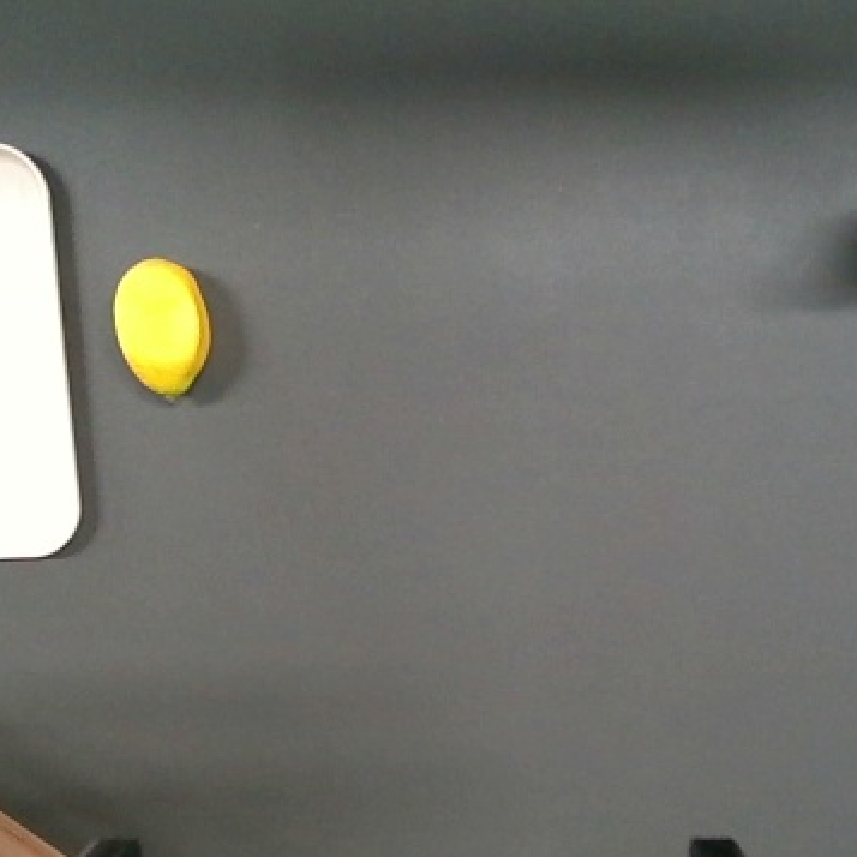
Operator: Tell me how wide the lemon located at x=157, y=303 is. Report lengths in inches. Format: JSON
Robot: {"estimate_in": 2.3}
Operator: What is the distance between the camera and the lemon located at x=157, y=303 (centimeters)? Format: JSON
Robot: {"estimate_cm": 57.4}
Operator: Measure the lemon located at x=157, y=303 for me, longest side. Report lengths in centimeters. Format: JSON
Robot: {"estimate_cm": 8.3}
